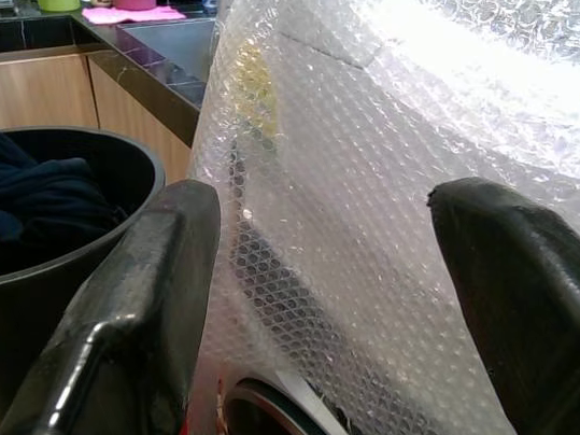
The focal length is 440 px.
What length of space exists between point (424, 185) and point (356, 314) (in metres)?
0.114

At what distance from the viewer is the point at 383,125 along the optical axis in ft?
0.702

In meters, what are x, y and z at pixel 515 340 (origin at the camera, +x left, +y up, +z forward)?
(-0.036, -0.019, 0.071)

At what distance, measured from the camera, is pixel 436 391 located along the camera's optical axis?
0.804 ft

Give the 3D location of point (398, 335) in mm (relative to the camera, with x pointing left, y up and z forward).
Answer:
(-63, -68, 255)

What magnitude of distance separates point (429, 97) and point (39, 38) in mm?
995

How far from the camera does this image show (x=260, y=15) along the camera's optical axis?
0.883 feet

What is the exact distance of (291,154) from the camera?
0.946ft

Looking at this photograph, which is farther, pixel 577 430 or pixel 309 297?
pixel 309 297

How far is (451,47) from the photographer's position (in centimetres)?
17.8

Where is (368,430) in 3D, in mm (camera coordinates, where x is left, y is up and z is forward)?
(-56, -151, 314)

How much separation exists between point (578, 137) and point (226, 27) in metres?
0.232

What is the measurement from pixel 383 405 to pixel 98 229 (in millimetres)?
317

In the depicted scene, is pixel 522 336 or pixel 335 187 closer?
pixel 522 336

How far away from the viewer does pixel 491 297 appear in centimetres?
7.8

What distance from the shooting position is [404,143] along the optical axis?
20.7cm

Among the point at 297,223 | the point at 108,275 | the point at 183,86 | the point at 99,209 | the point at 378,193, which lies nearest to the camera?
the point at 108,275

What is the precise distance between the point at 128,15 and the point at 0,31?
264 millimetres

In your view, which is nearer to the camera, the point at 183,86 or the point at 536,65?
the point at 536,65

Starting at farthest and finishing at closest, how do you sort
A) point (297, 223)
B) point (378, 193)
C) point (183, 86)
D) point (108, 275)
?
1. point (183, 86)
2. point (297, 223)
3. point (378, 193)
4. point (108, 275)

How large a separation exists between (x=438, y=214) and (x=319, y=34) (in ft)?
0.551

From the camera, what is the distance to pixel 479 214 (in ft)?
0.262

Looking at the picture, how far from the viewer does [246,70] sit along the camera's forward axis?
297mm
